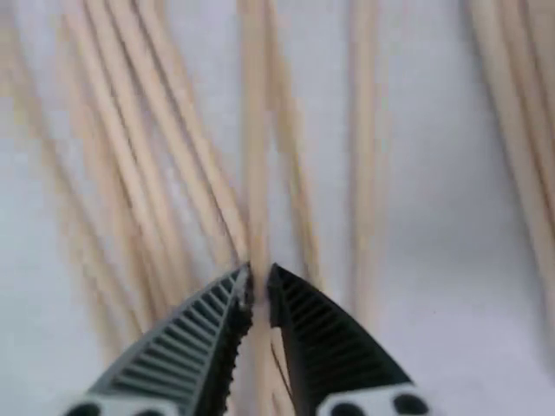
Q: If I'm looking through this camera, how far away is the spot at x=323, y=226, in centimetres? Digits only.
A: 12.5
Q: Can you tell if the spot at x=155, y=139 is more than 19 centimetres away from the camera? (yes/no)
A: no
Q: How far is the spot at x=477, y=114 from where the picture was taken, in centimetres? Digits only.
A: 11.2
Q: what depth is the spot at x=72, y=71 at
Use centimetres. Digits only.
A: 13.1
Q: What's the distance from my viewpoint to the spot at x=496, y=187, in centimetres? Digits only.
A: 11.7
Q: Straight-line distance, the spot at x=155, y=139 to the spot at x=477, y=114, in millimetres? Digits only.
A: 103
